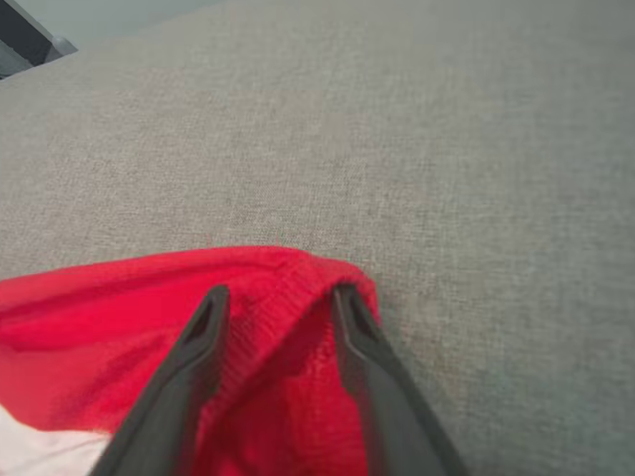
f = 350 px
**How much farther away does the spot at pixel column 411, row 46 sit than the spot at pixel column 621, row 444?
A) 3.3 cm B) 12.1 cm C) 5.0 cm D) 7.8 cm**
D

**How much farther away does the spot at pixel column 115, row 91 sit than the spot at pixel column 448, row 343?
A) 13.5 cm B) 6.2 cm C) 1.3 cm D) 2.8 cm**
A

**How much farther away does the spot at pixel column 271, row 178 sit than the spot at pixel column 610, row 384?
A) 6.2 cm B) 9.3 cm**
A

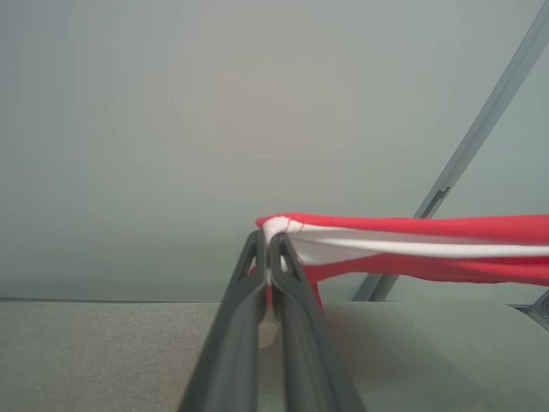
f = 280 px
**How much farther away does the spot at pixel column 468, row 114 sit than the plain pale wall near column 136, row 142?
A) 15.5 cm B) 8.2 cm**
B

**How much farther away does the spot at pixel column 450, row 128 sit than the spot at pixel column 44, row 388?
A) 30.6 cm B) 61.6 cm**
A

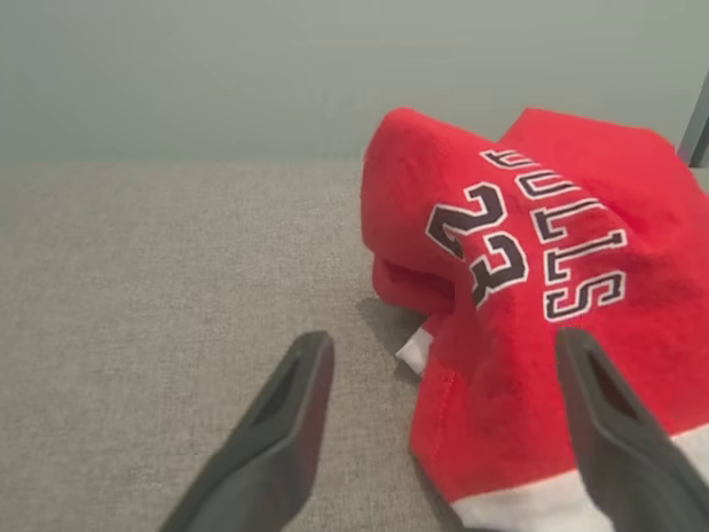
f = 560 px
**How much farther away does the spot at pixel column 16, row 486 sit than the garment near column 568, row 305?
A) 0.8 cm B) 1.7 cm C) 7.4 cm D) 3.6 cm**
D

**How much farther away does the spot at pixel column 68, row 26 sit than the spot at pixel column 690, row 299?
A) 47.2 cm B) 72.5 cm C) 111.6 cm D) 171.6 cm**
A

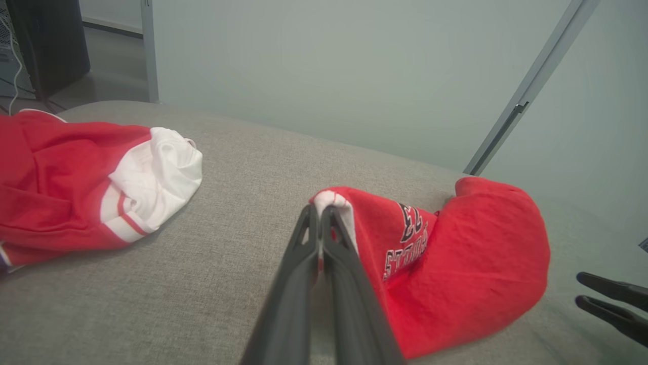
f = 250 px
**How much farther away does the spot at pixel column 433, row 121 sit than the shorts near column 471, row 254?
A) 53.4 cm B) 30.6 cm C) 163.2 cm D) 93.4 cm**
A

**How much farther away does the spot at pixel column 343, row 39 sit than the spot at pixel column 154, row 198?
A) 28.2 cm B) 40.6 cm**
B

